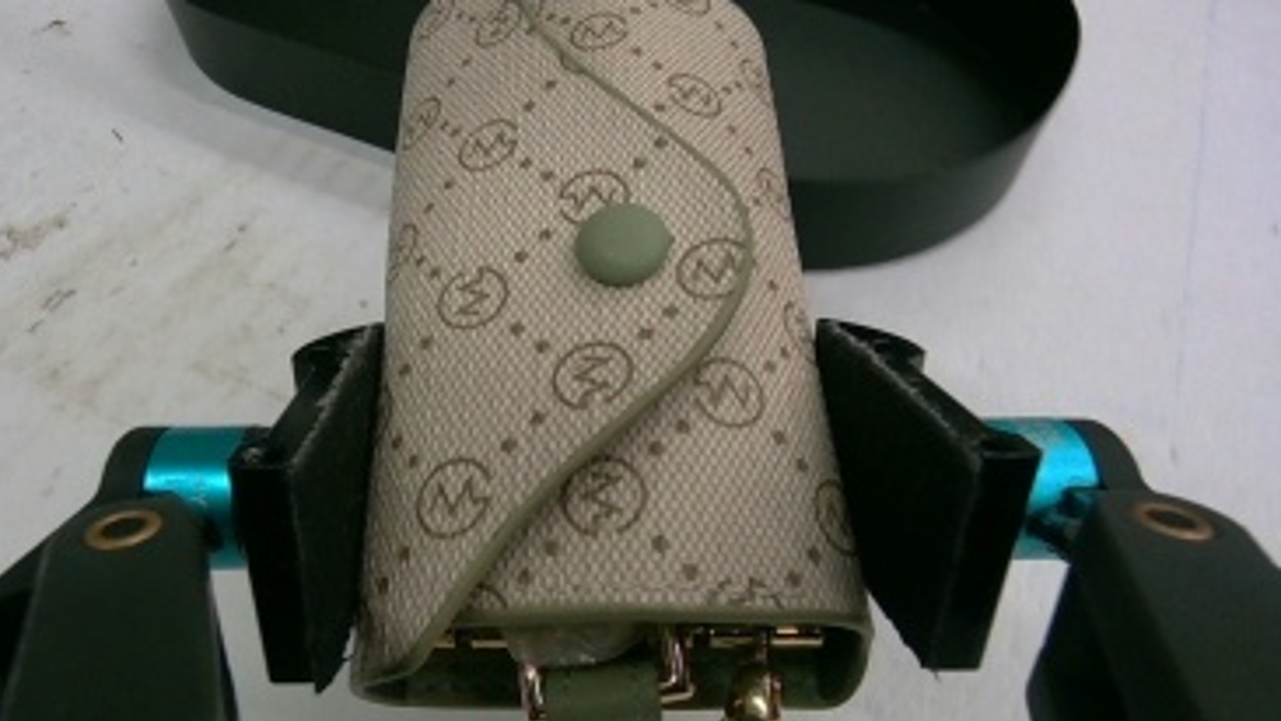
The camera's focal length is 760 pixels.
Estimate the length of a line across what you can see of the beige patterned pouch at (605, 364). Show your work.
True size: about 5.3 cm
Edges: (386, 364), (813, 364)
Size in the image = 813 - 386 = 427 px
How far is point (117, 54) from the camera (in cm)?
26.7
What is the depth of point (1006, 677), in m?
0.139
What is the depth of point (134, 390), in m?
0.183
